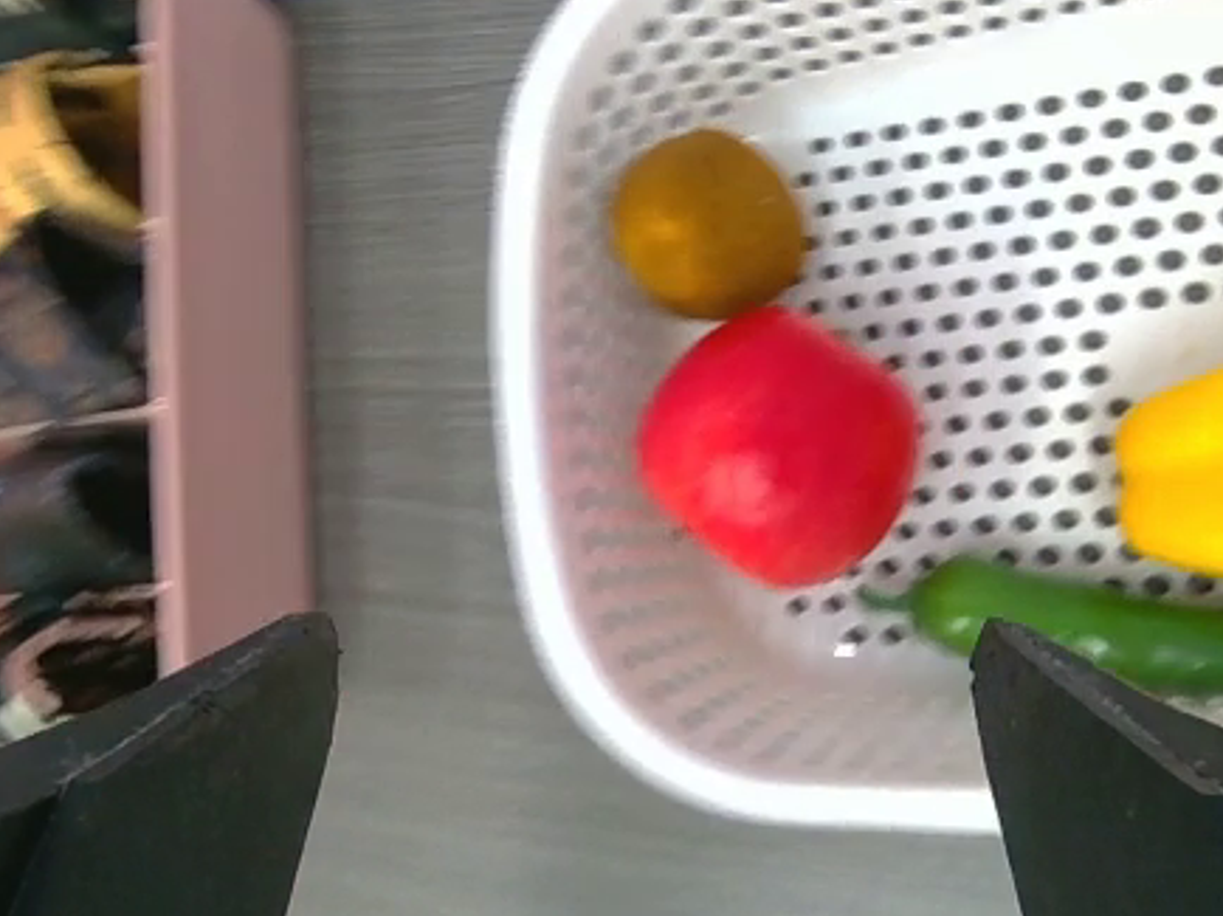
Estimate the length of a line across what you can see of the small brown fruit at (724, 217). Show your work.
Real size: about 5.5 cm
Edges: (624, 268), (787, 186)
Apparent size = sqrt((787 - 624)^2 + (268 - 186)^2) = 182 px
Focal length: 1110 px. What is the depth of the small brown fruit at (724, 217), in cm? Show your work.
Depth = focal length * real size / apparent size = 1110 * 5.5 / 182 = 33.5 cm
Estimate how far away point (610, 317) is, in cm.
33.3
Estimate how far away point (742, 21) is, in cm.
32.2
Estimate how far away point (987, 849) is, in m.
0.338
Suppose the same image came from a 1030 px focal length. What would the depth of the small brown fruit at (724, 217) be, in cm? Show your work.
Depth = focal length * real size / apparent size = 1030 * 5.5 / 182 = 31.1 cm
